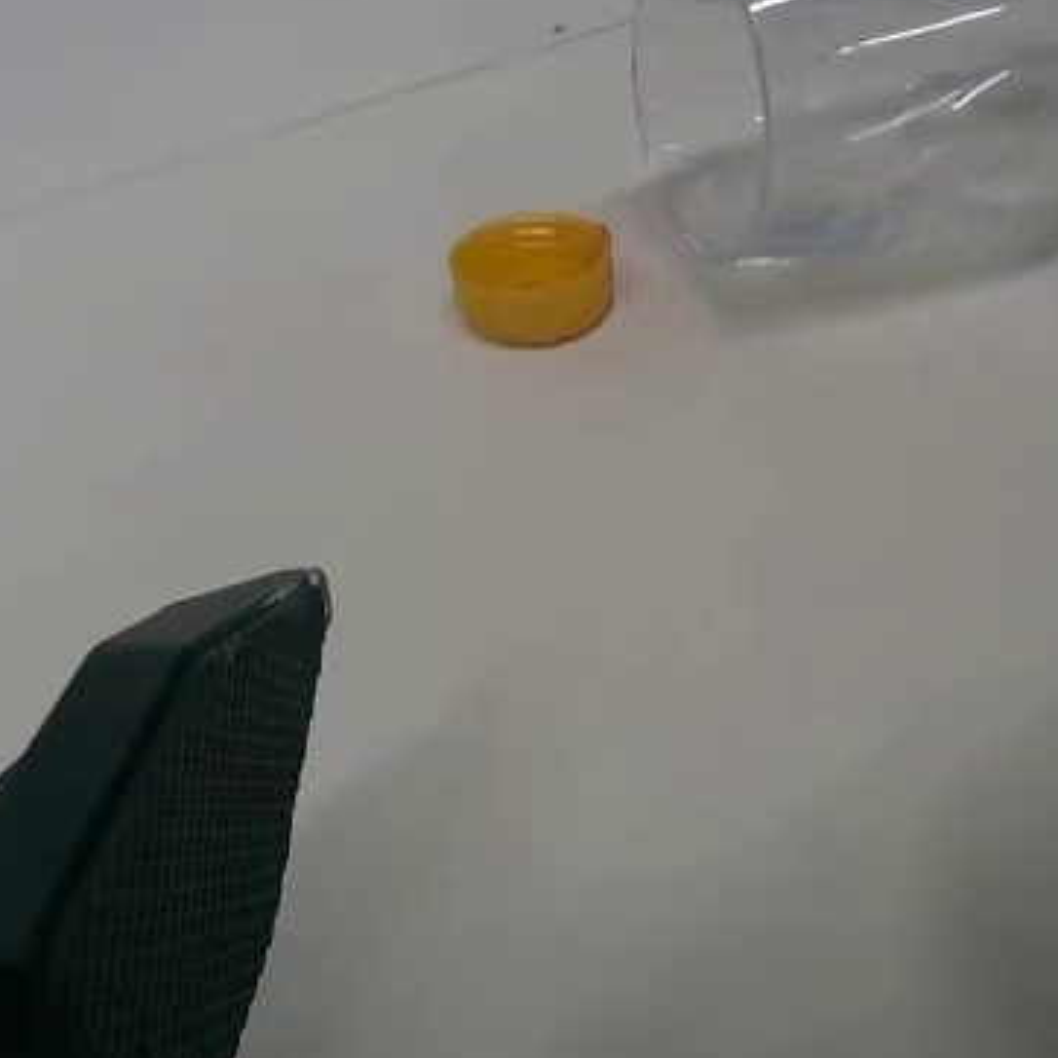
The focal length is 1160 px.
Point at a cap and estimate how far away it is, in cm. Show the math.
Pixel: (533, 276)
Endpoints: (451, 279), (612, 279)
Size in pixels = 612 - 451 = 161 px
True size ≈ 2.9 cm
Depth = focal length * true size / size in pixels = 1160 * 2.9 / 161 = 20.9 cm
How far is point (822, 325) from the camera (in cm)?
21.8
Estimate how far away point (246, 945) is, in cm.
7.9
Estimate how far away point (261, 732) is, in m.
0.085
